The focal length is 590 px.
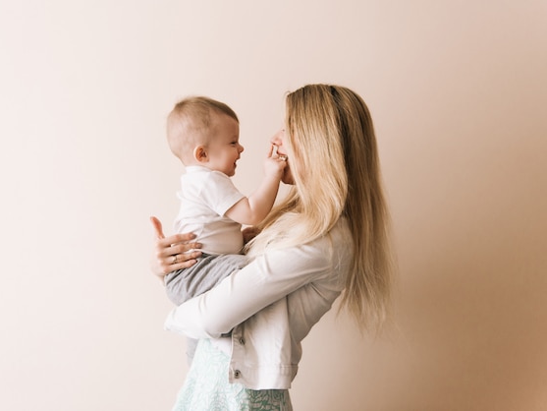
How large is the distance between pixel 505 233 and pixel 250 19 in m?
1.26

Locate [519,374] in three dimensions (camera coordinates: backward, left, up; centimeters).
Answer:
(-231, -95, -65)

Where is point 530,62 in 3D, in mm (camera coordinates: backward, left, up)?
(-2298, -989, 549)

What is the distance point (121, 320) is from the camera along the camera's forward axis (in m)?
2.17

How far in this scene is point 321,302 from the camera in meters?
1.53

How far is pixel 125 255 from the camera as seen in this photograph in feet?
7.07

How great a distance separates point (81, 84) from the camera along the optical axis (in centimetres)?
213

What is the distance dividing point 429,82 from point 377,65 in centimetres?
21

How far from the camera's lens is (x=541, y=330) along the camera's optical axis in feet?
7.61

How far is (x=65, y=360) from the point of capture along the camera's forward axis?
2170 millimetres

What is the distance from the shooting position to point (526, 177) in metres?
2.31

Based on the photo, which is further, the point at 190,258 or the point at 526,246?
the point at 526,246

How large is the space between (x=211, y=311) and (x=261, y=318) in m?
0.14

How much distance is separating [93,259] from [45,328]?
31 cm

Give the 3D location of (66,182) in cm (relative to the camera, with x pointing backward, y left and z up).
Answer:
(-213, 75, 8)

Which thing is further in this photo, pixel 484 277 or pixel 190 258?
pixel 484 277

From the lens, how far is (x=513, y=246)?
2.32 m

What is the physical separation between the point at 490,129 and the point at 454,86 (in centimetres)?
22

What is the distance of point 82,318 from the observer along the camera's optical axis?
84.9 inches

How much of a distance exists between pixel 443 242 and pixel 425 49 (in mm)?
731
